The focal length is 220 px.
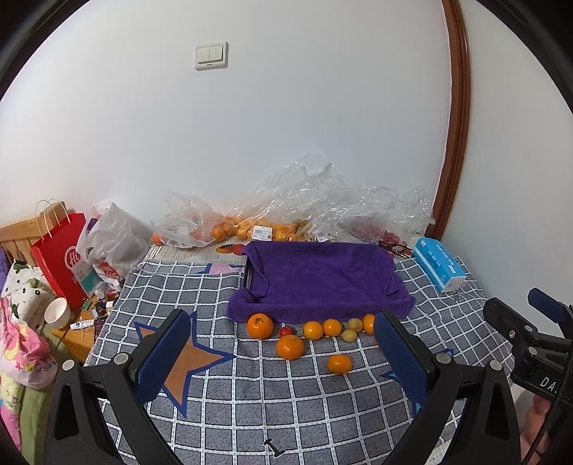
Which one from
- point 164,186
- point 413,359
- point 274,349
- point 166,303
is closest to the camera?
point 413,359

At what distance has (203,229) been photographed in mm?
510

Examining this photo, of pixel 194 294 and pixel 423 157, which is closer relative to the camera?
pixel 194 294

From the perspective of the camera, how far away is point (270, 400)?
0.813 feet

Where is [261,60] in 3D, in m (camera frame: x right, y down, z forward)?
(-0.054, -0.489, 0.415)

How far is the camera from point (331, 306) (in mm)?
367

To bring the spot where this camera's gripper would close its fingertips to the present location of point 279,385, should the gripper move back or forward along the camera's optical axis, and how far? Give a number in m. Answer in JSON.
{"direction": "forward", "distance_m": 0.141}

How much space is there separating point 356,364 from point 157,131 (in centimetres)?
72.6

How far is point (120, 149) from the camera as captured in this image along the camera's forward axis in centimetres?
49.1

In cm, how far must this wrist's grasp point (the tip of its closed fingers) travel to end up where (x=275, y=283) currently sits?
32.5

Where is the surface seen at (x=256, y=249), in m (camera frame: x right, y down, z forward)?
(-0.061, 0.003, 0.514)

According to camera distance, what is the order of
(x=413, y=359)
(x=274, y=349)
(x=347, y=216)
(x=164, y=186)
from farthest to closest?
(x=164, y=186) → (x=347, y=216) → (x=274, y=349) → (x=413, y=359)

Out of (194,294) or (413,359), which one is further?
(194,294)

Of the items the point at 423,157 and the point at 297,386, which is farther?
the point at 423,157

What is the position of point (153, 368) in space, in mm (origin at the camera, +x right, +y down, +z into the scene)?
(-50, 47, 66)

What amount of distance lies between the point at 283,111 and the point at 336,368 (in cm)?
58.9

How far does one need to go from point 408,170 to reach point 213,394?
0.78 meters

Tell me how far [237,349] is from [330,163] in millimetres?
532

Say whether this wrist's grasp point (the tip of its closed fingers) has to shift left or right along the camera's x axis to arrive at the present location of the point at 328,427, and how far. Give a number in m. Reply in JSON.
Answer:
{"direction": "right", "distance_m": 0.061}

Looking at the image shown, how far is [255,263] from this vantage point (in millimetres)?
471

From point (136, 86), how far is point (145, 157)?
0.768 ft

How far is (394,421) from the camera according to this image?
212 mm

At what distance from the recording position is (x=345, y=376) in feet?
0.94

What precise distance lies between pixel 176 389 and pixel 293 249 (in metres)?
0.39

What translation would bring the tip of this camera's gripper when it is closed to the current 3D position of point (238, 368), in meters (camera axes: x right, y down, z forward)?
(-0.065, 0.143, 0.159)

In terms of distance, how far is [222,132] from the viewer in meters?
0.52

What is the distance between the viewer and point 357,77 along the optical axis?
1.471 feet
